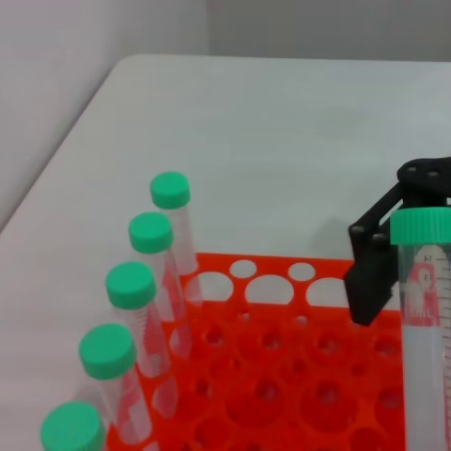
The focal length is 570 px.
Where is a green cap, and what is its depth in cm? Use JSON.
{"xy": [106, 348], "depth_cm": 23.1}
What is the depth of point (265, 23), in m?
1.039
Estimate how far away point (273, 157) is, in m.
0.544
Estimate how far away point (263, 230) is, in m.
0.465
